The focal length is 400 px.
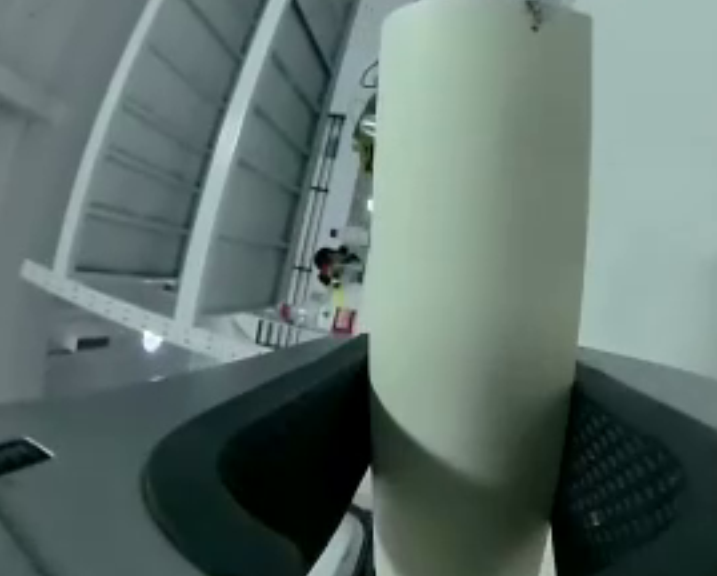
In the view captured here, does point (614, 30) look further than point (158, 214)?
No

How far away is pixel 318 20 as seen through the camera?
1.16m

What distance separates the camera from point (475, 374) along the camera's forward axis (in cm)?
8.5

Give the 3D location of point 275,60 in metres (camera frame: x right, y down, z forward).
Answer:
(-0.258, -0.611, 1.020)

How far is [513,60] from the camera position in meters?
0.06

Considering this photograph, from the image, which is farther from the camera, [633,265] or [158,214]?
[158,214]

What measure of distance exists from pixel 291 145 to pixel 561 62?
136.0cm

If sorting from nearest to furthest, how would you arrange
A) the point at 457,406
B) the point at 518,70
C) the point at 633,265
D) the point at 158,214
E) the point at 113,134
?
1. the point at 518,70
2. the point at 457,406
3. the point at 633,265
4. the point at 113,134
5. the point at 158,214

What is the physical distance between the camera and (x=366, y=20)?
366.3 centimetres

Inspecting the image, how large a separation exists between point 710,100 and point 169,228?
1540 mm

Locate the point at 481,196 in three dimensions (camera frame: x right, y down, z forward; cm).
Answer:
(2.3, -1.7, 7.3)

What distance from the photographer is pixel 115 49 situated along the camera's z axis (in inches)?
70.20

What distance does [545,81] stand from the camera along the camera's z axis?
0.06 meters

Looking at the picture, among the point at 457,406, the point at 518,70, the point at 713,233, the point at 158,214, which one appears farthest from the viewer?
the point at 158,214

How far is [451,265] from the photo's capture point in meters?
0.08

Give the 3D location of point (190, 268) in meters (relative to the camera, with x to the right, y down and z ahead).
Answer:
(-0.373, -0.031, 0.926)

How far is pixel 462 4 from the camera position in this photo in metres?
0.06

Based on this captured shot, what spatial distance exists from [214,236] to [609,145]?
33.10 inches

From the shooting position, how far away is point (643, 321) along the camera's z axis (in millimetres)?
207

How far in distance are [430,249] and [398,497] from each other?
0.07m

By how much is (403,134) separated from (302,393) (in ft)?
0.18

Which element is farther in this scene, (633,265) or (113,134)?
(113,134)

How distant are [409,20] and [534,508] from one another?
122mm
